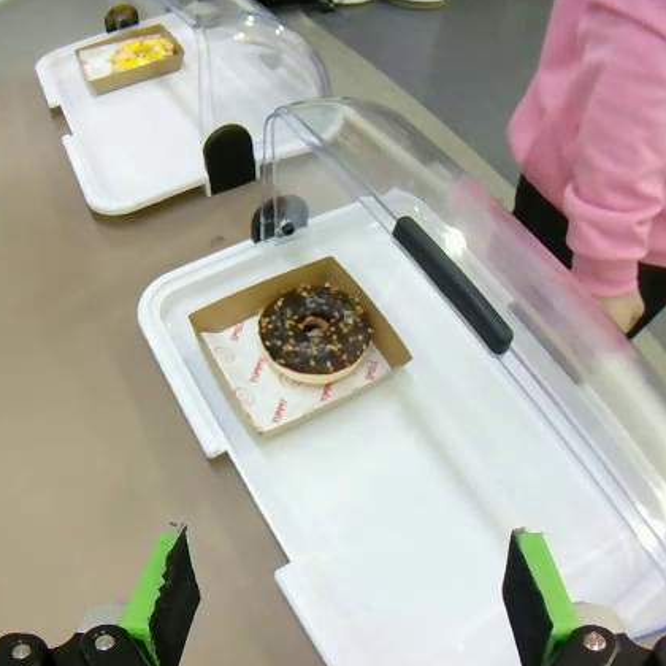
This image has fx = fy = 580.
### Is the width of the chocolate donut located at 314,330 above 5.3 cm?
yes

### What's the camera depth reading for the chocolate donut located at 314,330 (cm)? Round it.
The chocolate donut located at 314,330 sits about 48 cm away.

